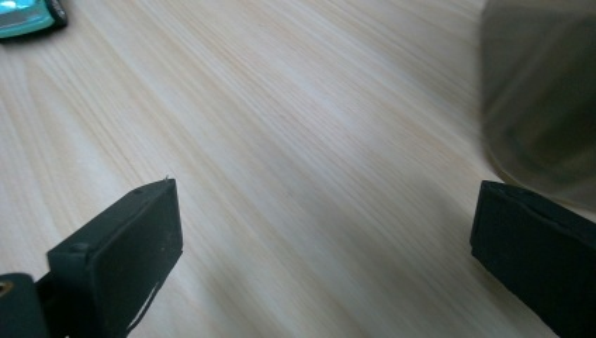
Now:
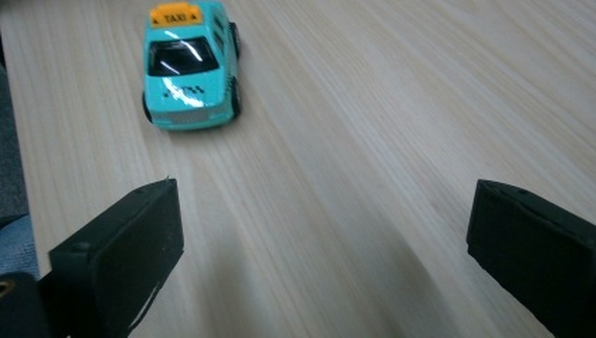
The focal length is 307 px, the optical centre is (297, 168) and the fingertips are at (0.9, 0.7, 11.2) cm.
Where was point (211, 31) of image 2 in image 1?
out of view
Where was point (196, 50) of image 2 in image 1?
out of view
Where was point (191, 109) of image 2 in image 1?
[8, 11]
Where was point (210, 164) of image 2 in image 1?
[41, 62]
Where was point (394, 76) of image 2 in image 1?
out of view
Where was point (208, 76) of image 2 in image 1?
out of view
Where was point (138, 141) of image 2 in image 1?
out of view
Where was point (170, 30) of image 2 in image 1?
out of view
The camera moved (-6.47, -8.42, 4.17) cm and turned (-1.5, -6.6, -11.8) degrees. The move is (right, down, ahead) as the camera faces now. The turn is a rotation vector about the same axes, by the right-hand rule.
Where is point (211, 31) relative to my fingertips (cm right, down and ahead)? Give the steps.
Match in image 1: out of view, so can't triangulate
Estimated depth: about 12.4 cm
Right of the camera = (x - centre x) * depth / focal length = (211 - 297) * 12.4 / 307 = -3.5 cm
Down from the camera = (y - centre y) * depth / focal length = (31 - 168) * 12.4 / 307 = -5.5 cm
From the fingertips = (right, down, depth) - fingertips = (-3.5, -5.5, 12.4) - (0.9, 0.7, 11.2) = (-4.4, -6.2, 1.2) cm
Between the fingers? no
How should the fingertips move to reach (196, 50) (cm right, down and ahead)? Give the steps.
Match in image 1: out of view, so can't triangulate
Estimated depth: about 12.2 cm
Right of the camera = (x - centre x) * depth / focal length = (196 - 297) * 12.2 / 307 = -4.0 cm
Down from the camera = (y - centre y) * depth / focal length = (50 - 168) * 12.2 / 307 = -4.7 cm
From the fingertips = (right, down, depth) - fingertips = (-4.0, -4.7, 12.2) - (0.9, 0.7, 11.2) = (-4.9, -5.4, 1.0) cm
Between the fingers? no
